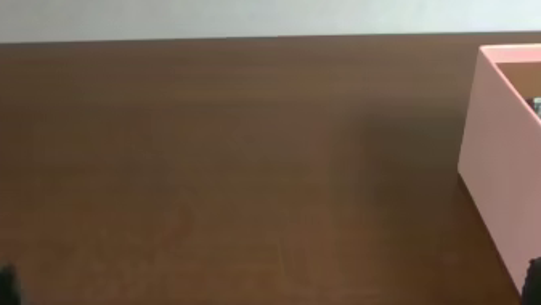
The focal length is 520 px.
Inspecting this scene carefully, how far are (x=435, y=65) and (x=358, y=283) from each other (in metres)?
0.310

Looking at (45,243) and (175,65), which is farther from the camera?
(175,65)

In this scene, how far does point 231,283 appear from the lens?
323 mm

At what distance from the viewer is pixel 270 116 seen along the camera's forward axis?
476mm

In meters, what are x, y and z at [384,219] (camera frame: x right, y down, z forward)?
(0.078, 0.045, 0.362)

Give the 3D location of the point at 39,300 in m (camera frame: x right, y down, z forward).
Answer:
(-0.137, 0.087, 0.319)

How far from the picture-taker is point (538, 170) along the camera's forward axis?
272 mm

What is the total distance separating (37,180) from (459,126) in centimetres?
35.2

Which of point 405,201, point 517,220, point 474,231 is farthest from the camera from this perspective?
point 405,201

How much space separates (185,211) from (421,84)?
27.2cm

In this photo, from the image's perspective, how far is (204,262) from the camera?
33.8 cm

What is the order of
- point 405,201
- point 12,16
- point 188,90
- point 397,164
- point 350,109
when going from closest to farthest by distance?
1. point 405,201
2. point 397,164
3. point 350,109
4. point 188,90
5. point 12,16

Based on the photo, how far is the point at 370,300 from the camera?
30.8cm

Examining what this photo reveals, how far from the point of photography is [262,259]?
1.105 ft

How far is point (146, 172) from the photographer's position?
41.6 centimetres

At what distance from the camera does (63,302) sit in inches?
12.47

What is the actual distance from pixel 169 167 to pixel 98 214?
68 mm

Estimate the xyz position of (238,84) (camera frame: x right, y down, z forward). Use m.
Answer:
(-0.032, -0.070, 0.528)

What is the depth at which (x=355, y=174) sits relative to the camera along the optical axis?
0.402m

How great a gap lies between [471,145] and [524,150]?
3.28 inches

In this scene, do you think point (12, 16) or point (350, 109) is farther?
point (12, 16)

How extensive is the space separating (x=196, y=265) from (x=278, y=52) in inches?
12.56

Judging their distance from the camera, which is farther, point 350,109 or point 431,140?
point 350,109
